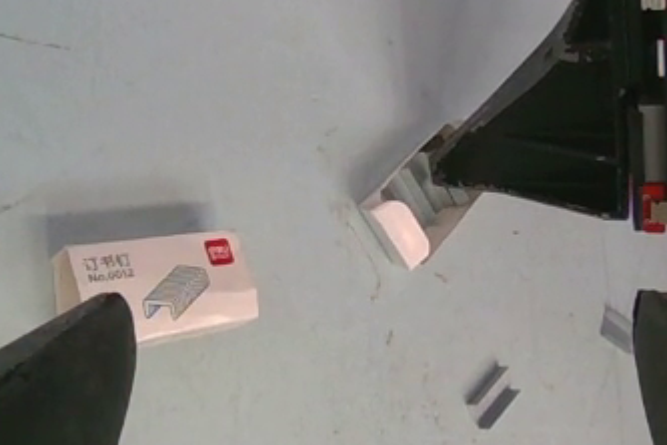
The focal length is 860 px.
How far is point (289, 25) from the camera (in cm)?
31.7
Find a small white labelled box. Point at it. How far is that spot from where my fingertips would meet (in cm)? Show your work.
Where the fingertips would meet: at (382, 312), depth ≈ 14.9 cm
Small white labelled box: at (183, 281), depth ≈ 25.1 cm
Ahead = object depth - fingertip depth = 25.1 - 14.9 = 10.2 cm
Right of the fingertips ≈ -5.9 cm
Down from the fingertips ≈ 0.3 cm
Distance = √(ahead² + right² + down²) = √(10.2² + (-5.9)² + 0.3²) = 11.8 cm
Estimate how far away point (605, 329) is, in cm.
42.9
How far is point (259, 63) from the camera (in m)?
0.306
